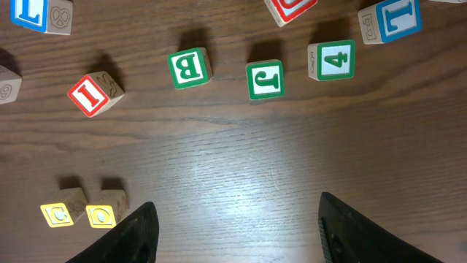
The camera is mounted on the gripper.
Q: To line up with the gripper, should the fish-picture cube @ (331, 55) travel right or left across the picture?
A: Left.
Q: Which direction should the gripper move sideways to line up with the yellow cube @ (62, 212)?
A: Left.
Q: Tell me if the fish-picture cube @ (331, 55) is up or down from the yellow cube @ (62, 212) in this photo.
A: Up.
